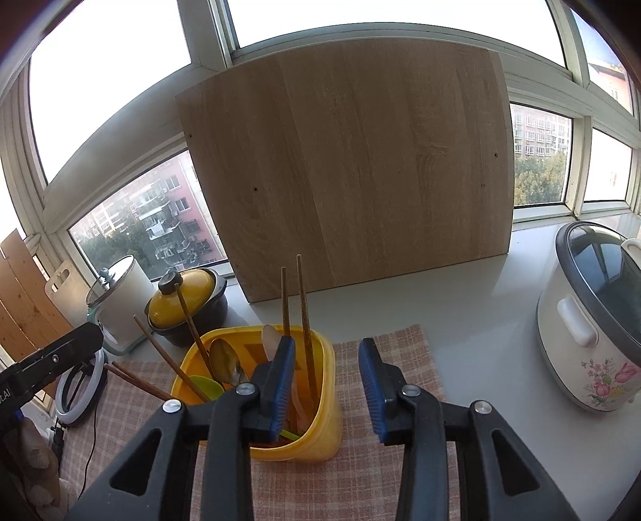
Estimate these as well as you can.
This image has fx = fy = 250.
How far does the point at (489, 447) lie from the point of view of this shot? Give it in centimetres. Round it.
5

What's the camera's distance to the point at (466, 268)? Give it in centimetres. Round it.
42

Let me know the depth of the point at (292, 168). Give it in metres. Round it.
0.34

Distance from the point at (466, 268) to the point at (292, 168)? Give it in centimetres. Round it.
36

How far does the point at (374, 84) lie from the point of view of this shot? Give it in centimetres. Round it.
27

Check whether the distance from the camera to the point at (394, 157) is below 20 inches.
yes

